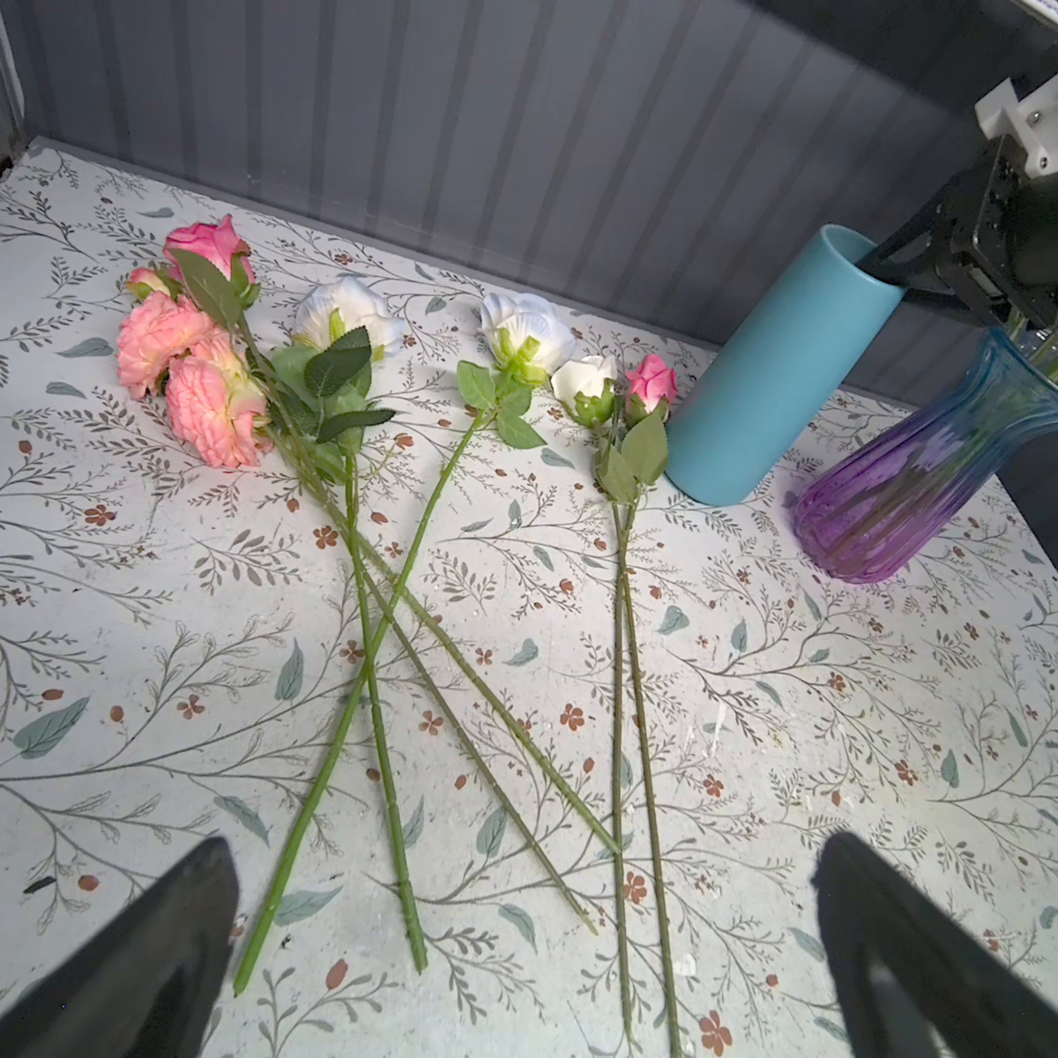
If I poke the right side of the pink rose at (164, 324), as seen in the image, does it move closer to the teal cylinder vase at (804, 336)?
no
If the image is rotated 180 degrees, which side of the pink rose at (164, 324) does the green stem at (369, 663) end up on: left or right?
left
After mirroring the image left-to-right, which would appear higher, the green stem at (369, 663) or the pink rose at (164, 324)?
the pink rose
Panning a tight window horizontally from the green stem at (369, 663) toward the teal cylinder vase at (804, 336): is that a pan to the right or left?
right
